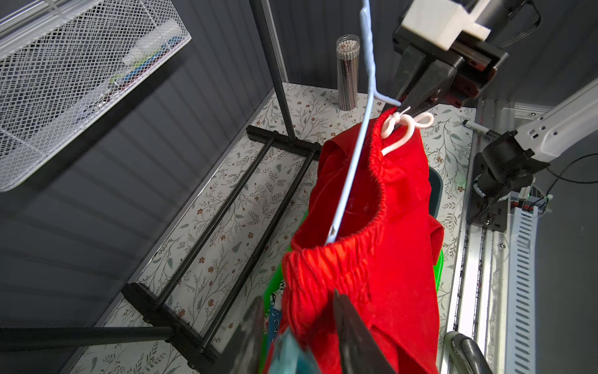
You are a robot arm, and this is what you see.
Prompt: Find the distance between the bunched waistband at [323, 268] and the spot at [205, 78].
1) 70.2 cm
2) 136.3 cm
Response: 1) 70.2 cm

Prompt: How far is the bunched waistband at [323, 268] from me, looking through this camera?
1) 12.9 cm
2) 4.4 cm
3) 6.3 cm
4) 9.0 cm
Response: 4) 9.0 cm

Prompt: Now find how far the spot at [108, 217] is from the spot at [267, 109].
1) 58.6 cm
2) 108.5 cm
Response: 1) 58.6 cm

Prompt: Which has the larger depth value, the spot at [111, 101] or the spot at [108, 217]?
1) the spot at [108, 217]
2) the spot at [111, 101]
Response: 1) the spot at [108, 217]

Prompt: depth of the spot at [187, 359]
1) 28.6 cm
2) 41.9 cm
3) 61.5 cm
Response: 2) 41.9 cm

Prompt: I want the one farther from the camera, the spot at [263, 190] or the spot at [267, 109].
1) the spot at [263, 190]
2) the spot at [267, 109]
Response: 2) the spot at [267, 109]

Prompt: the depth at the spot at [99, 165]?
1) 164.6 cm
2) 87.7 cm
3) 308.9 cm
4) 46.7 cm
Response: 4) 46.7 cm

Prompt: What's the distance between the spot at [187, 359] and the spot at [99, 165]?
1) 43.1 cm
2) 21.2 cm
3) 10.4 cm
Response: 1) 43.1 cm

